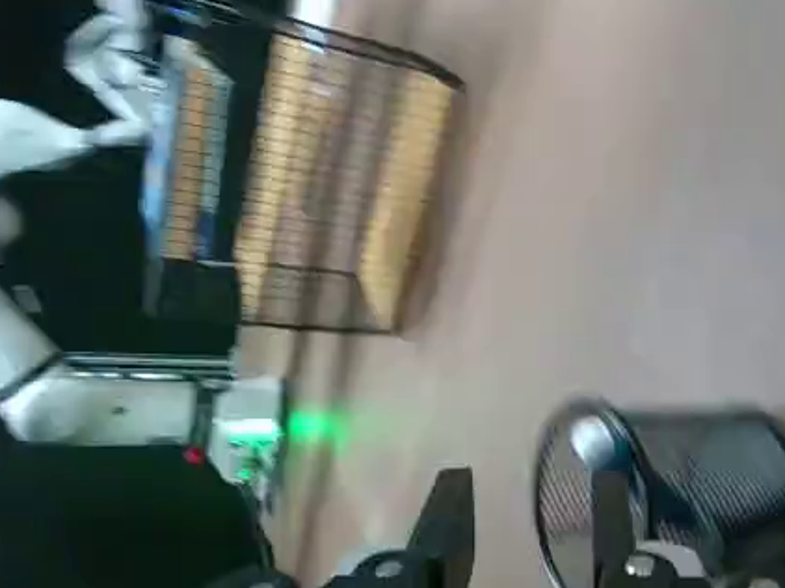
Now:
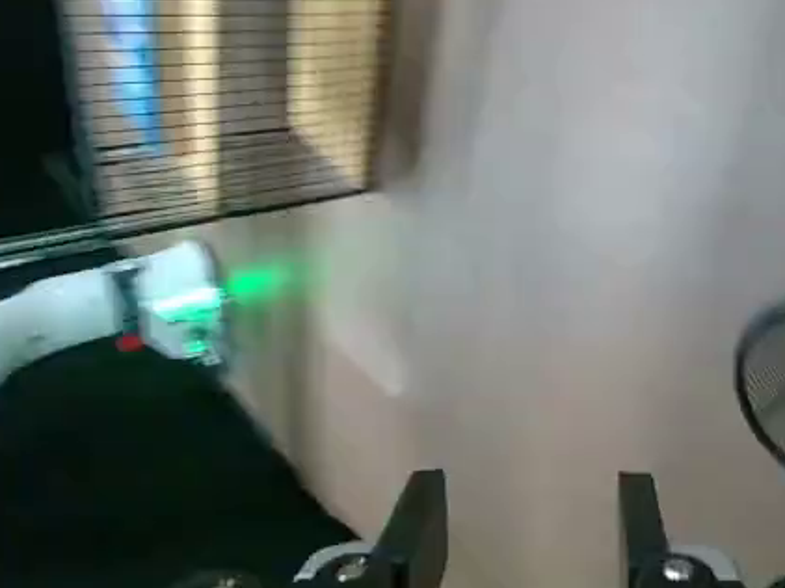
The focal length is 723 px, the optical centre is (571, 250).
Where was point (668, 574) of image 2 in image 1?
on the gripper
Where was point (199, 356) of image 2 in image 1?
[247, 483]
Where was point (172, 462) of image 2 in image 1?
[183, 582]
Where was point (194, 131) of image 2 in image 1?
[256, 251]
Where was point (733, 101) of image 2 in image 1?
[637, 255]
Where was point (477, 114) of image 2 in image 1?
[473, 267]
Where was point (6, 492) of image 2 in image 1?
[36, 571]
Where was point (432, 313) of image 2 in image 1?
[414, 456]
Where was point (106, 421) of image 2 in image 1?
[147, 528]
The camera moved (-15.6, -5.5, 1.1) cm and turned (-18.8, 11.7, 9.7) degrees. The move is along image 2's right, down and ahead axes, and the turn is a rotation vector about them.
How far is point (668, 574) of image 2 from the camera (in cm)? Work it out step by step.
In image 1: it moves with the camera, so can't triangulate
Depth by eye ≈ 10.5 cm
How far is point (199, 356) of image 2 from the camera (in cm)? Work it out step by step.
In image 1: (247, 483)
Lens distortion: small
Corrected for the turn = (247, 483) rotated by (18.8, -11.7, -9.7) degrees = (106, 316)
Shift in x = 106 − 199 = -93 px
Pixels from centre = 106 − 571 = -465 px
Depth = (focal length × move right − pixels from centre × move ahead) / shift = (723 × (-15.6) − (-465) × 1.1) / (-93) = (-11278.8 − (-511.5)) / (-93) = -10767.3 / (-93) = 115.8 cm
